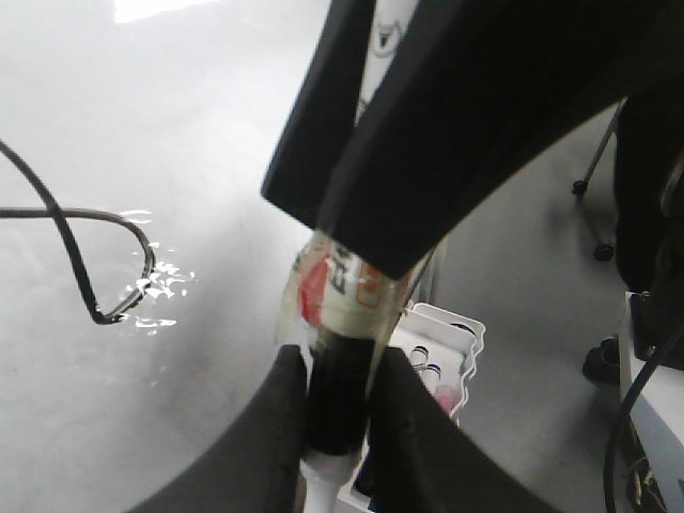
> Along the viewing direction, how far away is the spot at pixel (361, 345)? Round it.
~11 centimeters.
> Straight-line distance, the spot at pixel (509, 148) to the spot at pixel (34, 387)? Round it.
~14 centimeters.
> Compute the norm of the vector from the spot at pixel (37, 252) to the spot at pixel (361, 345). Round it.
~11 centimeters.
